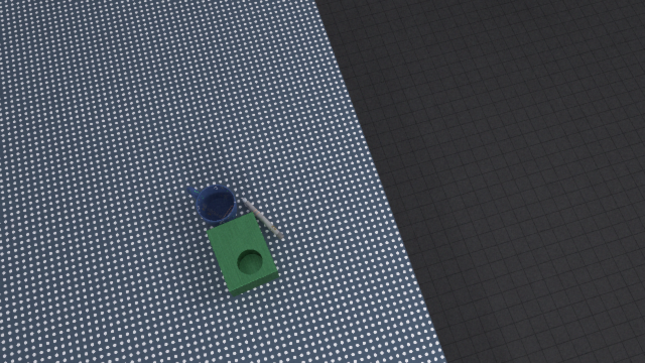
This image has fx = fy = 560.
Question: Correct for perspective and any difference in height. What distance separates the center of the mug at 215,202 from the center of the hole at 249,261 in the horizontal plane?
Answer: 5.0 inches

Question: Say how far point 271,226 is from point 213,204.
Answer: 4.8 inches

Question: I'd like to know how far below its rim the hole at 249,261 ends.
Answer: 1.3 inches

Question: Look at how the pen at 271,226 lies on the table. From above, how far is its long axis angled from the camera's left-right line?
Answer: 45 degrees

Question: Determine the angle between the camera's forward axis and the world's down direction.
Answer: 21 degrees

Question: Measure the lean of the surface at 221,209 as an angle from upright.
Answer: 90 degrees

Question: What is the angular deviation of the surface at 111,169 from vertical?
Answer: 90 degrees

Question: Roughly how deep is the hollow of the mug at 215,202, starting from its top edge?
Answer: 2.1 inches

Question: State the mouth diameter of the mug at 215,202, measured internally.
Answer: 2.7 inches

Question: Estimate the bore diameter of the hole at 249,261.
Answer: 1.8 inches

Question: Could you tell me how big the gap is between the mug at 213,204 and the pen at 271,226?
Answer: 0.6 inches

